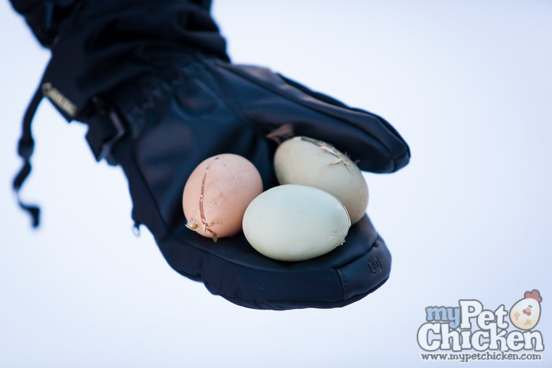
Q: How wide is the pink egg located at (220, 195) where the fingers would close on it? [mm]
A: 47
Q: How wide is the egg located at (296, 223) where the fingers would close on it? [mm]
A: 37
Q: length the egg located at (296, 223) please
[mm]
A: 53
